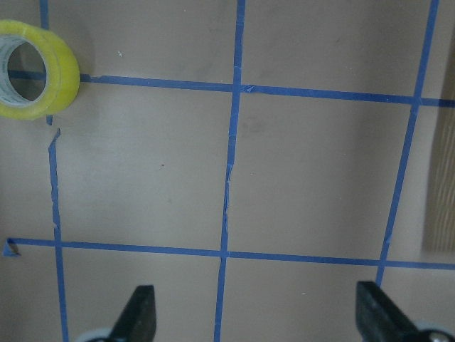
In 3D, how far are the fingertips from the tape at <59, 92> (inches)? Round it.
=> 14in
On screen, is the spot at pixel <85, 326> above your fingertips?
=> no
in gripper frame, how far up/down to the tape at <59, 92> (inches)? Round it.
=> 5in up
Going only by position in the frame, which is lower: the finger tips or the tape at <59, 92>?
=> the finger tips
